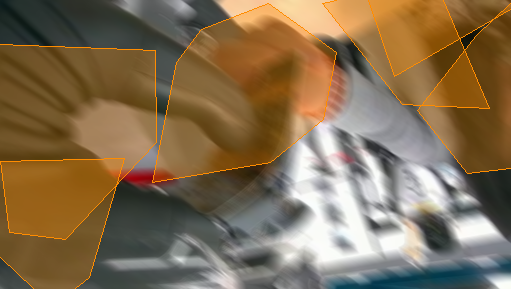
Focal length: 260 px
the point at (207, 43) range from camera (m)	1.657
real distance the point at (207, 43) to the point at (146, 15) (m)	0.525
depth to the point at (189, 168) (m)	1.010
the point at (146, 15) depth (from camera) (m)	1.168
